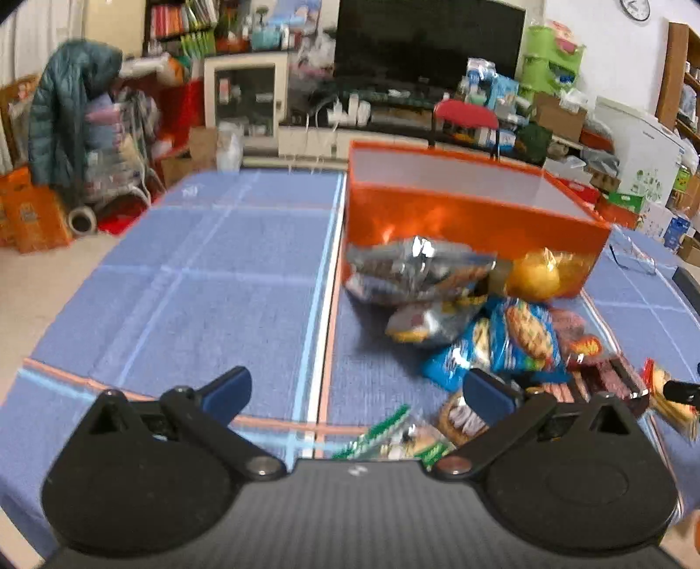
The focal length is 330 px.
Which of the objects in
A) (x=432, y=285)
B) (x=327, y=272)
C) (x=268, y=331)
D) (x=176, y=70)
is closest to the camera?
(x=432, y=285)

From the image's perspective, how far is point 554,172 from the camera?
1.37 m

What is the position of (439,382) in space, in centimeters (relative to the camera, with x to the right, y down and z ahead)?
(5.8, 6.6, 23.1)

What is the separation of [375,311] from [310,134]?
1392mm

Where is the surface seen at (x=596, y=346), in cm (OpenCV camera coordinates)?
(20.6, 4.7, 22.8)

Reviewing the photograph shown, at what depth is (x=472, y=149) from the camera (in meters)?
1.41

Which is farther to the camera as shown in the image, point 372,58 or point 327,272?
point 372,58

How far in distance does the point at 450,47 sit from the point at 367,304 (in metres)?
1.74

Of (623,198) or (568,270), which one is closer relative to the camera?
(568,270)

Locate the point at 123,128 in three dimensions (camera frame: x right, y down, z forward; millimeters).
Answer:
(-902, -627, 881)

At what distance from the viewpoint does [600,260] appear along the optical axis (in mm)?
425

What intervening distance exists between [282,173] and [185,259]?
0.905 ft

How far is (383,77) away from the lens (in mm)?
1488

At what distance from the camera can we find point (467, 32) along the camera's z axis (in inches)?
49.08

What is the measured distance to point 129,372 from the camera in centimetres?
20.6

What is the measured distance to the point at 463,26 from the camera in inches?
48.42

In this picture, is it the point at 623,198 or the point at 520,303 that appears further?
the point at 623,198

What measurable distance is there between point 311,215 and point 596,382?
1.236 feet

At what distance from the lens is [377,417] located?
0.21 meters

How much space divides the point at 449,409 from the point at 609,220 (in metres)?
1.82

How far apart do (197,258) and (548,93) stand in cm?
201.3

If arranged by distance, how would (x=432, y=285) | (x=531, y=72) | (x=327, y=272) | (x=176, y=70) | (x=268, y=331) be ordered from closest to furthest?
(x=432, y=285)
(x=268, y=331)
(x=327, y=272)
(x=176, y=70)
(x=531, y=72)

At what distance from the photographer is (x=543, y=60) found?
1.29 m
